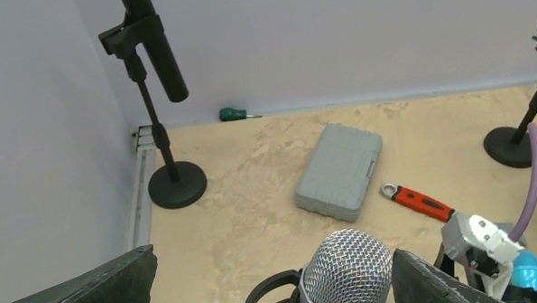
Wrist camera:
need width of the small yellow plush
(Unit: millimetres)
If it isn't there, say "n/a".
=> n/a
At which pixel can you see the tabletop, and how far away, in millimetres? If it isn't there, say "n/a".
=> (268, 197), 723 millimetres
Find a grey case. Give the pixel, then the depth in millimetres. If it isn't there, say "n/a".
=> (339, 172), 696 millimetres
